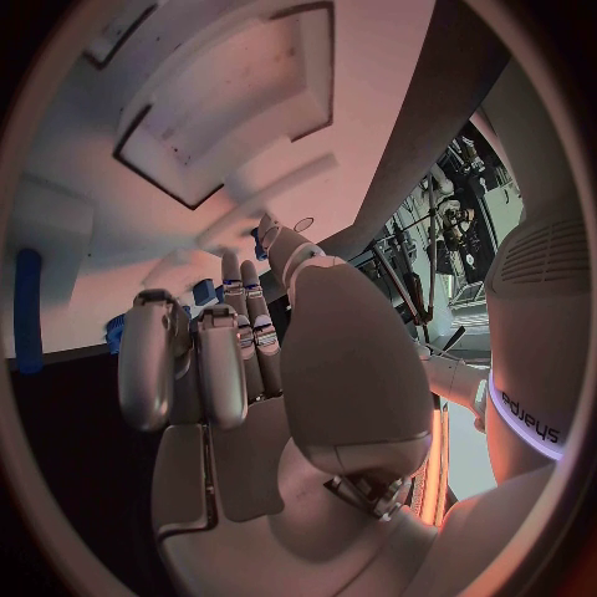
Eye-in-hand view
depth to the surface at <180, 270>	124 millimeters.
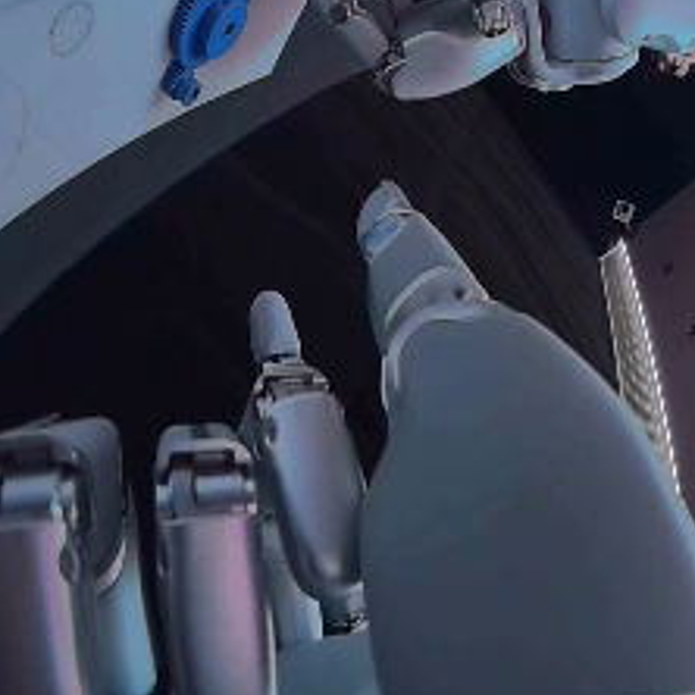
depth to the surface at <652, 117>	2270 millimeters.
